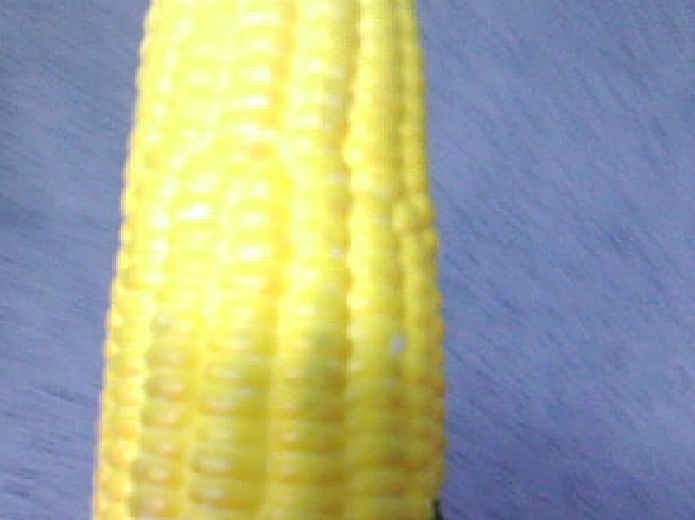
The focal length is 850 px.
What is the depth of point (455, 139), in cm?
36.8
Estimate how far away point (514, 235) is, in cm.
35.3
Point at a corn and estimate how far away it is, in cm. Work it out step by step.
Position in the image: (272, 427)
Opposite edges: (104, 392), (441, 392)
Apparent size = 441 - 104 = 337 px
Physical size ~ 4.2 cm
Depth = focal length * physical size / apparent size = 850 * 4.2 / 337 = 10.6 cm
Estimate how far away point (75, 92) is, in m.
0.379
